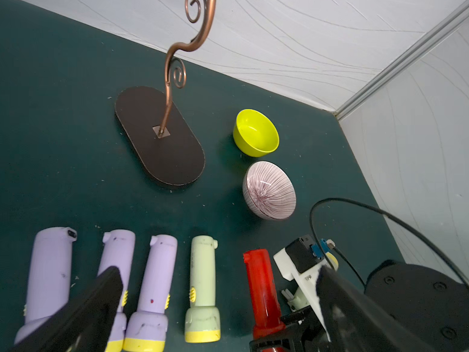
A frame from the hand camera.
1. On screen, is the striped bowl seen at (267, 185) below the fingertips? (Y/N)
N
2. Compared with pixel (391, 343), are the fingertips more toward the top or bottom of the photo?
top
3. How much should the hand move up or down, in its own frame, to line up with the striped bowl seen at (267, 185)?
6 inches down
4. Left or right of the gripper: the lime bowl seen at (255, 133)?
right
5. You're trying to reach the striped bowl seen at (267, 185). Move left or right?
right
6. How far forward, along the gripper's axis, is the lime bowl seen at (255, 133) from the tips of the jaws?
17 inches
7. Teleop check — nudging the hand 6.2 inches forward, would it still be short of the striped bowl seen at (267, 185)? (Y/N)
Y
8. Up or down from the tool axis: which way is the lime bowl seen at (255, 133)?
down
